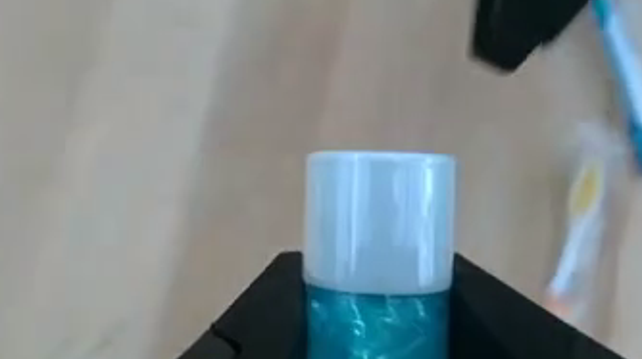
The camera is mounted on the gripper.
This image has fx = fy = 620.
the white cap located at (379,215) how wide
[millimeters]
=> 22 mm
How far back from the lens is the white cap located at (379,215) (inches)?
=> 3.5 in
